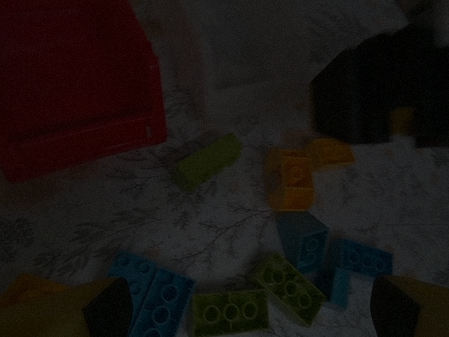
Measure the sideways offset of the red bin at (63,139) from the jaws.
About 13.3 cm to the left, I think.
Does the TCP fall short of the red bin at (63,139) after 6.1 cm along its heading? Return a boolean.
true
